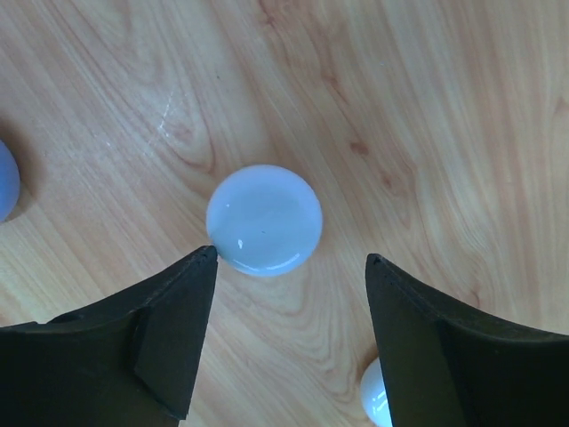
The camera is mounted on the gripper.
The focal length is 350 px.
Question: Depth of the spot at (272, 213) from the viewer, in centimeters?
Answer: 14.2cm, roughly.

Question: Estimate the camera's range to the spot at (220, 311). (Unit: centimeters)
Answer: About 17.5cm.

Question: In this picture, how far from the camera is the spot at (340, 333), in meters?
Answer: 0.188m from the camera.

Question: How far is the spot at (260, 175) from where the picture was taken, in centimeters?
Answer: 14.0cm or so.

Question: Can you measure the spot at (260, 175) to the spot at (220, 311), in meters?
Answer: Looks like 0.077m.

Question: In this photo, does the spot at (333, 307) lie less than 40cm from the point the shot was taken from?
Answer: Yes

